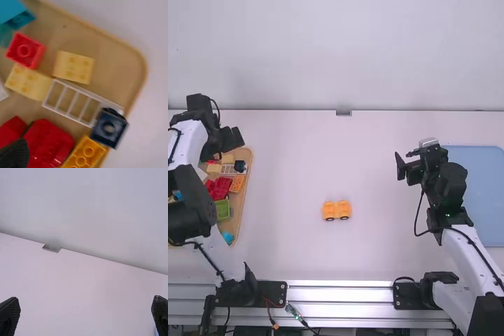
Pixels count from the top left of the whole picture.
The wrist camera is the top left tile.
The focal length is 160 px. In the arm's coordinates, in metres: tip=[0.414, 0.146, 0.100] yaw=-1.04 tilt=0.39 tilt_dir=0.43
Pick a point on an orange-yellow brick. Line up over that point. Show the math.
Orange-yellow brick: pixel (80, 160)
Going straight down, the gripper lands at: (103, 114)
Offset right in the picture: about -0.029 m
Offset up in the picture: about -0.065 m
Picture right, in the arm's axes = (cos(yaw), sin(yaw)) = (cos(-1.04), sin(-1.04)) = (0.506, -0.862)
Picture up, in the arm's axes = (-sin(yaw), cos(yaw)) = (0.862, 0.506)
Move = offset right * picture right + offset up * picture up = -0.029 * (0.506, -0.862) + (-0.065) * (0.862, 0.506) = (-0.071, -0.008) m
Target = tip + move = (0.414, 0.146) + (-0.071, -0.008) = (0.343, 0.138) m
Length of the move = sqrt((-0.071)^2 + (-0.008)^2) = 0.071 m
Already lined up (within 0.02 m)? 0.071 >= 0.02, so no
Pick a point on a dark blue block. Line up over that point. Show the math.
Dark blue block: pixel (109, 127)
Going straight down, the gripper lands at: (103, 114)
Offset right in the picture: about 0.006 m
Offset up in the picture: about -0.015 m
Picture right, in the arm's axes = (cos(yaw), sin(yaw)) = (cos(-1.04), sin(-1.04)) = (0.506, -0.862)
Picture up, in the arm's axes = (-sin(yaw), cos(yaw)) = (0.862, 0.506)
Move = offset right * picture right + offset up * picture up = 0.006 * (0.506, -0.862) + (-0.015) * (0.862, 0.506) = (-0.010, -0.013) m
Target = tip + move = (0.414, 0.146) + (-0.010, -0.013) = (0.404, 0.133) m
Length of the move = sqrt((-0.010)^2 + (-0.013)^2) = 0.016 m
Already lined up (within 0.02 m)? 0.016 < 0.02, so yes
